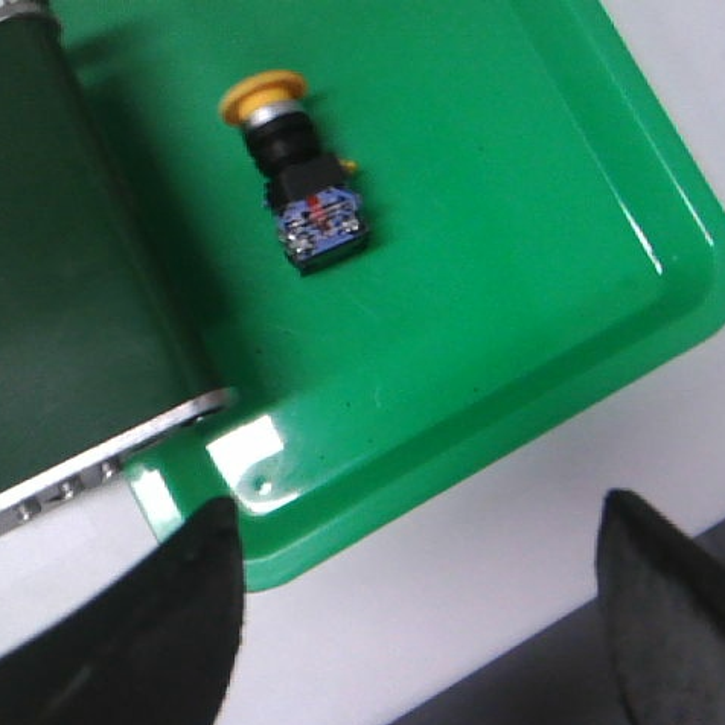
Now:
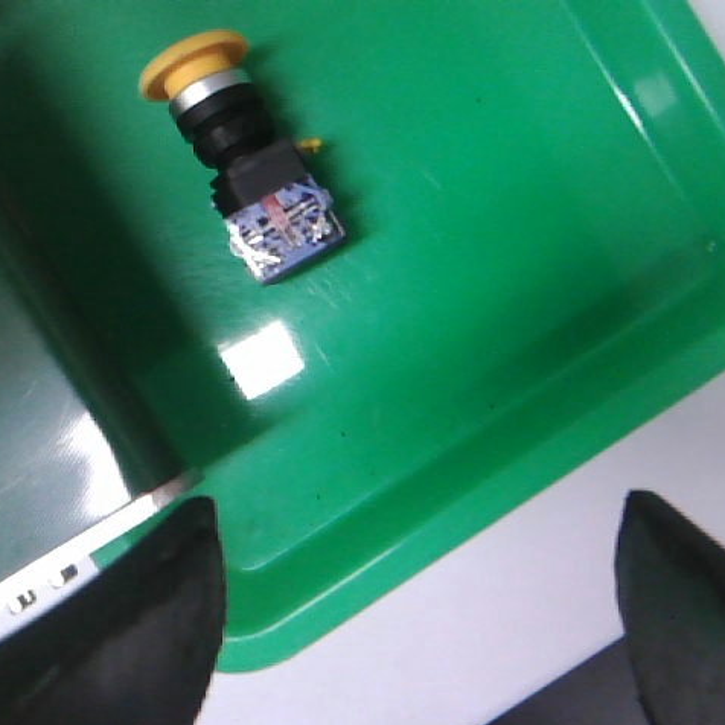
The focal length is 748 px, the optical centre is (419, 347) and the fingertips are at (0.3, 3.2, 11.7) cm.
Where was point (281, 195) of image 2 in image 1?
[321, 196]
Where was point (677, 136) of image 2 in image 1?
[638, 188]
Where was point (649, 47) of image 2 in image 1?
[623, 123]
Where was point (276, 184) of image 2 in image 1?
[318, 186]
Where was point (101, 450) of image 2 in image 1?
[158, 362]
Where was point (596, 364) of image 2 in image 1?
[565, 357]
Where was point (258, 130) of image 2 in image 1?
[309, 146]
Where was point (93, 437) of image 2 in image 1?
[153, 351]
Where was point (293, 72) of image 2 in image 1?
[340, 115]
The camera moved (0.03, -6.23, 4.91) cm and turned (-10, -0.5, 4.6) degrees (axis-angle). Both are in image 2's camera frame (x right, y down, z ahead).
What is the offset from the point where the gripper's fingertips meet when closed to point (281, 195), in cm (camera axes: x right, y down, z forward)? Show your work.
Match in image 1: (321, 196)
Lens distortion: small
Without the rotation = (321, 196) rotated by (10, 0.5, -4.6) degrees = (305, 63)
Parallax in y = 63 - 195 = -132 px
Pixels from centre = 63 - 347 = -284 px
Depth = (focal length * move down - pixels from centre * move ahead) / parallax = (748 * (-6.23) - (-284) * 4.91) / (-132) = (-4660.04 - (-1394.44)) / (-132) = -3265.6 / (-132) = 24.7 cm
Right of the camera = (x - centre x) * depth / focal length = (281 - 419) * 24.7 / 748 = -4.6 cm
Down from the camera = (y - centre y) * depth / focal length = (195 - 347) * 24.7 / 748 = -5.0 cm
From the fingertips = (right, down, depth) - fingertips = (-4.6, -5.0, 24.7) - (0.3, 3.2, 11.7) = (-4.9, -8.2, 13.0) cm
Would the fingertips close on that exact spot? no
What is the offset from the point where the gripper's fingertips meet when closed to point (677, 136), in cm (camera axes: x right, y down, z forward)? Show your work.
Match in image 1: (638, 188)
Lens distortion: small
Without the rotation = (638, 188) rotated by (10, 0.5, -4.6) degrees = (638, 25)
Parallax in y = 25 - 136 = -111 px
Pixels from centre = 25 - 347 = -322 px
Depth = (focal length * move down - pixels from centre * move ahead) / parallax = (748 * (-6.23) - (-322) * 4.91) / (-111) = (-4660.04 - (-1581.02)) / (-111) = -3079.02 / (-111) = 27.7 cm
Right of the camera ≈ 9.4 cm
Down from the camera ≈ -7.8 cm
From the fingertips = (right, down, depth) - fingertips = (9.4, -7.8, 27.7) - (0.3, 3.2, 11.7) = (9.1, -11.0, 16.0) cm
Would the fingertips close on that exact spot? no
